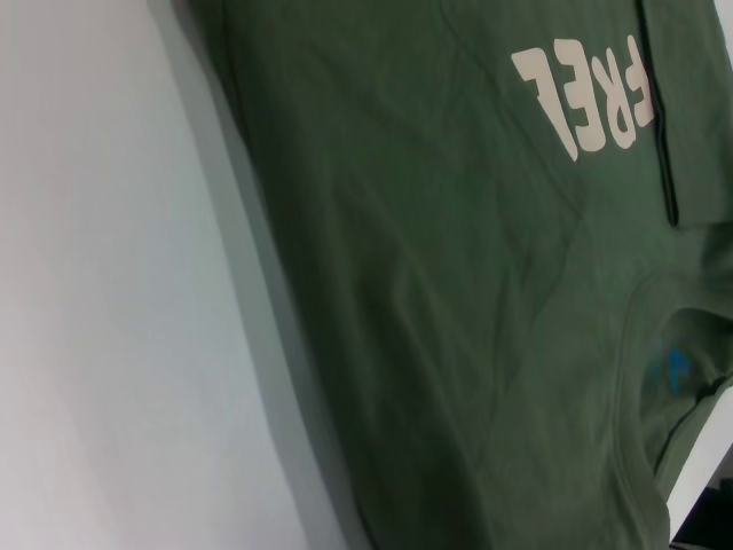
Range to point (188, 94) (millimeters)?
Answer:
The camera is 179mm from point (188, 94).
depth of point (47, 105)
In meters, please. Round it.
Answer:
Maybe 0.15m.
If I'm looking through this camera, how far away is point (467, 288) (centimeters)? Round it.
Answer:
I'd estimate 25cm.
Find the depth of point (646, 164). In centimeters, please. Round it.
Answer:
Point (646, 164) sits about 39cm away.
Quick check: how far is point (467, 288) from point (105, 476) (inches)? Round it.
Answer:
Roughly 6in.
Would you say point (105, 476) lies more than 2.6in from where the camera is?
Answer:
yes
